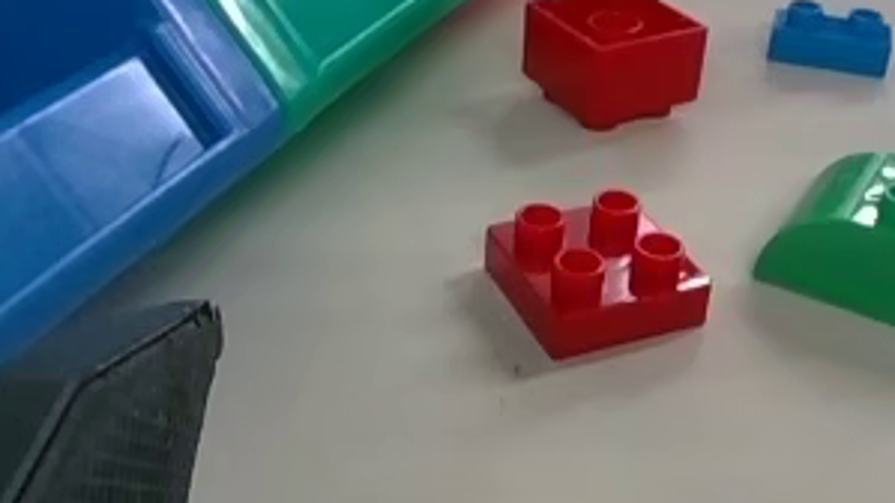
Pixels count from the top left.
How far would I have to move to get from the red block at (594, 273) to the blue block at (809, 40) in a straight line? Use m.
0.142 m
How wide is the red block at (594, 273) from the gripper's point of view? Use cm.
3.2 cm
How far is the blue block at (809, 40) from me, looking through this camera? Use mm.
311 mm
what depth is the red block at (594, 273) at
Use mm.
200 mm
